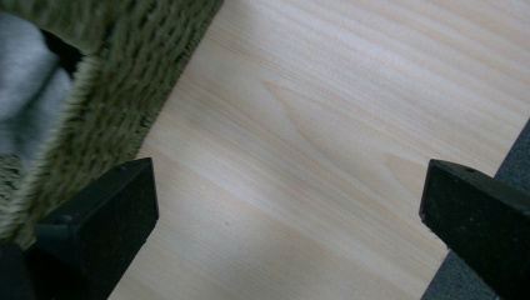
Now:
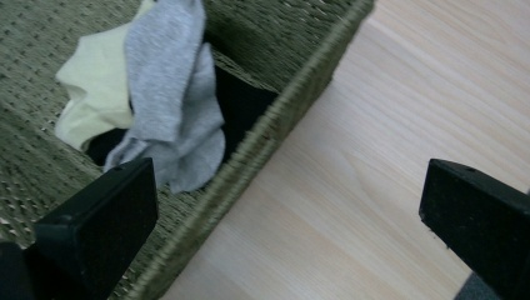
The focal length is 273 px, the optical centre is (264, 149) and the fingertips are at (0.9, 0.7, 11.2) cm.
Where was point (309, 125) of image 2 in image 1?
[211, 51]
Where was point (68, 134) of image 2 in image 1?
out of view
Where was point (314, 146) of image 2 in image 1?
[222, 81]
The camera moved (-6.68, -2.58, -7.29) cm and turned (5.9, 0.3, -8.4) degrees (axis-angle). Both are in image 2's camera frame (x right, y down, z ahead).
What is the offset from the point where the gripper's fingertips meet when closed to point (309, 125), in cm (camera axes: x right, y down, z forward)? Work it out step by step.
In image 1: (211, 51)
Lens distortion: small
Without the rotation = (211, 51) rotated by (-5.9, -0.3, 8.4) degrees = (224, 75)
Parallax in x = 224 - 309 = -85 px
Pixels from centre = 224 - 264 = -40 px
Depth = (focal length * move right - pixels from centre * move ahead) / parallax = (273 * (-6.68) - (-40) * (-7.29)) / (-85) = (-1823.64 - 291.6) / (-85) = -2115.24 / (-85) = 24.9 cm
Right of the camera = (x - centre x) * depth / focal length = (309 - 264) * 24.9 / 273 = 4.1 cm
Down from the camera = (y - centre y) * depth / focal length = (125 - 149) * 24.9 / 273 = -2.2 cm
From the fingertips = (right, down, depth) - fingertips = (4.1, -2.2, 24.9) - (0.9, 0.7, 11.2) = (3.2, -2.9, 13.7) cm
Between the fingers? no
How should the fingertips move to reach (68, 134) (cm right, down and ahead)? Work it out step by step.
In image 1: out of view, so can't triangulate
Depth by eye ≈ 22.4 cm
Right of the camera ≈ -16.3 cm
Down from the camera ≈ -1.3 cm
From the fingertips = (right, down, depth) - fingertips = (-16.3, -1.3, 22.4) - (0.9, 0.7, 11.2) = (-17.2, -2.0, 11.2) cm
Between the fingers? no
